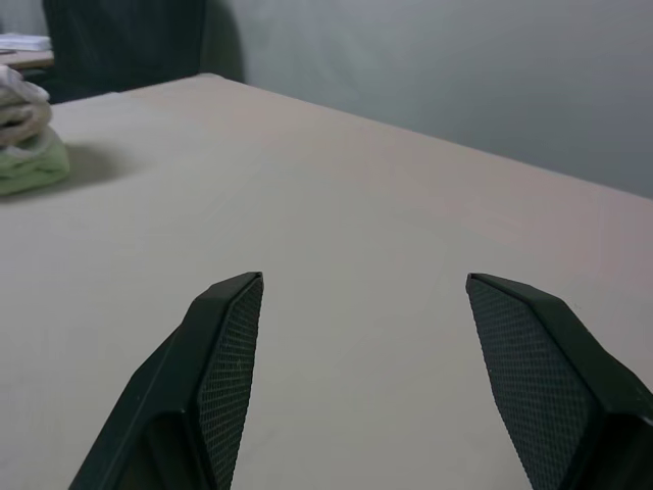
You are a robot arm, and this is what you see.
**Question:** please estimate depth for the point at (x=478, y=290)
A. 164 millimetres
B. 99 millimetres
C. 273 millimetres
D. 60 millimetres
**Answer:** B.

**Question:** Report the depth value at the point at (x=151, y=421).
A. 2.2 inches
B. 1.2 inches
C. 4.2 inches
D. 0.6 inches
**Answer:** A.

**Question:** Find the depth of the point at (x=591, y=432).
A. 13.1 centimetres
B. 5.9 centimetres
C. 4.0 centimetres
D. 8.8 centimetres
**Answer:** B.

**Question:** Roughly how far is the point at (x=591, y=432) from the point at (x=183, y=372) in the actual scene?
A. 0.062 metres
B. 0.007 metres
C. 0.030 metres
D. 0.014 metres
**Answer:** A.

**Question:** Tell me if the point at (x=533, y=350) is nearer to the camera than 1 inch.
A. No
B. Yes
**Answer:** A.

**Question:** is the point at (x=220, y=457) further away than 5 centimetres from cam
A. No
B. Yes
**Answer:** B.

